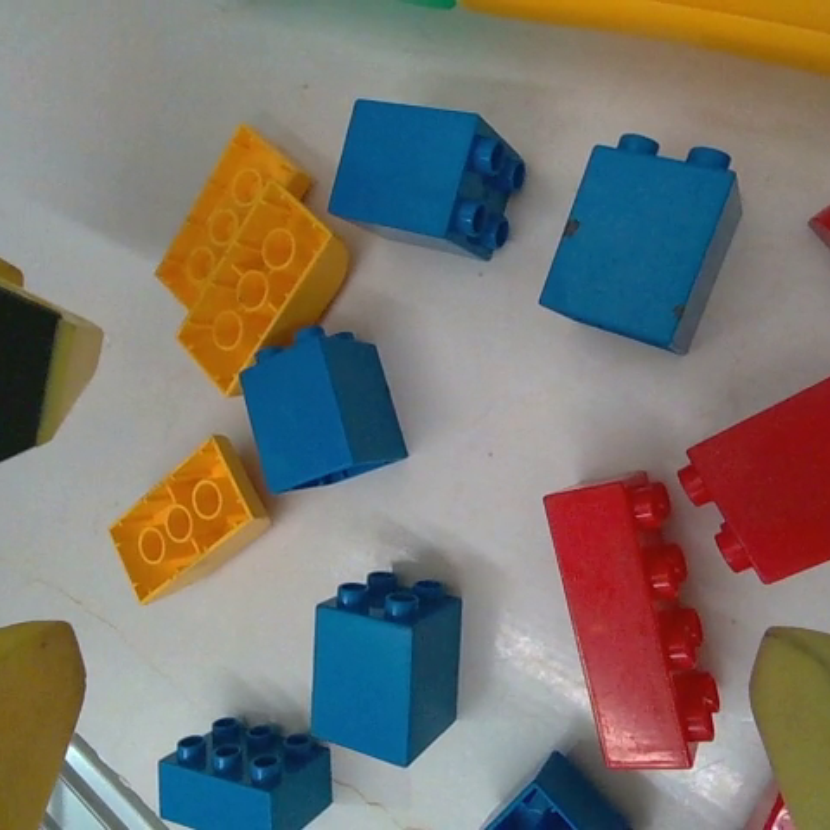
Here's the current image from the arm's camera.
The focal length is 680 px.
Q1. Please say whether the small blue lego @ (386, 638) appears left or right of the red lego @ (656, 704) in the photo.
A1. left

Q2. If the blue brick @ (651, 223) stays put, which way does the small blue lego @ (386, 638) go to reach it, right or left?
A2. right

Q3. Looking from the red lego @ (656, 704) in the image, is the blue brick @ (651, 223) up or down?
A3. up

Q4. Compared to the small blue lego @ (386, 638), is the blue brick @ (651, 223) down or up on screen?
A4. up

